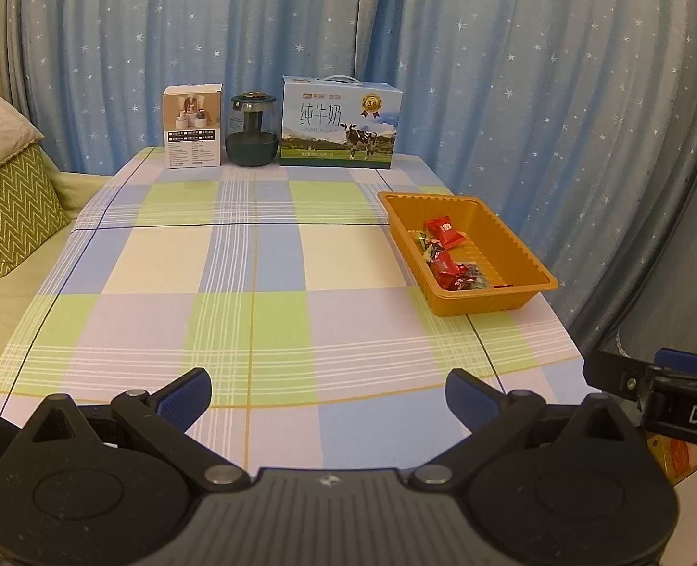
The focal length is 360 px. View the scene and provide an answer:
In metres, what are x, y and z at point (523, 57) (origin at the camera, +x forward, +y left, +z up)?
(0.792, -0.508, 0.641)

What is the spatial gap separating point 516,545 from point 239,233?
57.9 cm

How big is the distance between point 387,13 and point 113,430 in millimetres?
1089

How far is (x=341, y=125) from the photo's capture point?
77.5 cm

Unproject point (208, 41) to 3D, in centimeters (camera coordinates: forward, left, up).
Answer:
(85.1, 41.3, 73.7)

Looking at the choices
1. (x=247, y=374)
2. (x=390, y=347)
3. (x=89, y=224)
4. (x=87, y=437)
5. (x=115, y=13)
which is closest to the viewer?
(x=87, y=437)

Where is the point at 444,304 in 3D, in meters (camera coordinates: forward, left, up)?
(0.454, -0.124, -0.028)

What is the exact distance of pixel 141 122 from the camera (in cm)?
101.6

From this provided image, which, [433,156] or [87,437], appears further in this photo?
[433,156]

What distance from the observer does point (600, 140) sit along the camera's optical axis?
90.6 cm

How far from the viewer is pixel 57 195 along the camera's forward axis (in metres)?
1.043

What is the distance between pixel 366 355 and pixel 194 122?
633mm

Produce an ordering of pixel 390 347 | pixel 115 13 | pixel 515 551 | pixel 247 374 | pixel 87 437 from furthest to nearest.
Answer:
pixel 115 13 > pixel 390 347 > pixel 247 374 > pixel 87 437 > pixel 515 551

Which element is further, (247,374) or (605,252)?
(605,252)

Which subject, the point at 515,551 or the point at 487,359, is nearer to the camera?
the point at 515,551

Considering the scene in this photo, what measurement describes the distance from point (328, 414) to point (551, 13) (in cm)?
114.0

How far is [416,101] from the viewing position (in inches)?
36.90

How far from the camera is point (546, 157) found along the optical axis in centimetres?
101.4

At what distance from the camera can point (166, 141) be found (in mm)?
696

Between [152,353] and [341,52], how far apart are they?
0.844 metres

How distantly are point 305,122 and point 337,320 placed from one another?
515 mm

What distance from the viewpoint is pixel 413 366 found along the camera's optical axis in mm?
409

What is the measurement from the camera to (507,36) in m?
0.767
